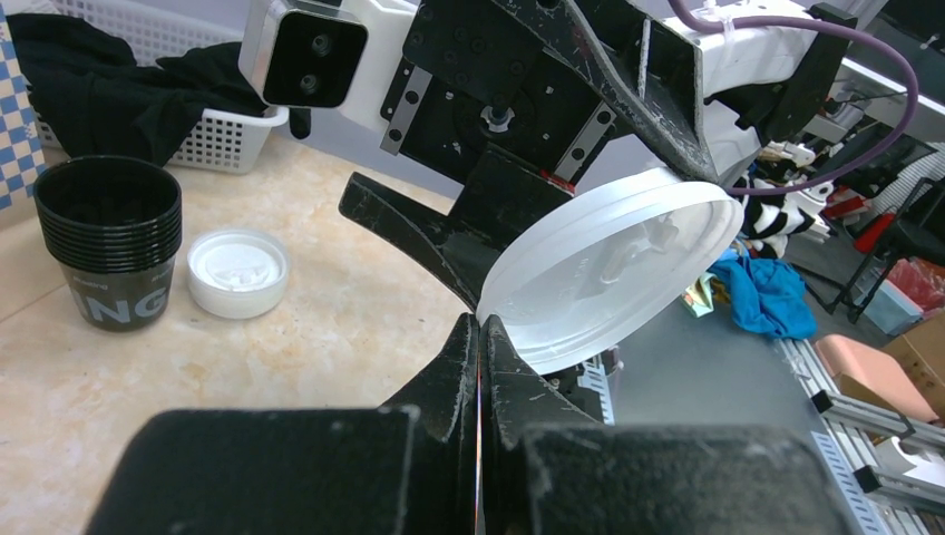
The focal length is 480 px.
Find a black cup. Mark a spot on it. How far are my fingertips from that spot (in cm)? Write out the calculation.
Where the fingertips would meet: at (480, 330), depth ≈ 14.9 cm
Black cup: at (106, 195), depth ≈ 39.4 cm
Ahead = object depth - fingertip depth = 39.4 - 14.9 = 24.5 cm
Right of the fingertips ≈ -30.9 cm
Down from the fingertips ≈ -7.9 cm
Distance = √(ahead² + right² + down²) = √(24.5² + (-30.9)² + (-7.9)²) = 40.2 cm
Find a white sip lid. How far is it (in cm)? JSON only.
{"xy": [237, 259], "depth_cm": 48.5}
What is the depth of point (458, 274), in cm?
20.5
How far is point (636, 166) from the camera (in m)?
0.801
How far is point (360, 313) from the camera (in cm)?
54.7
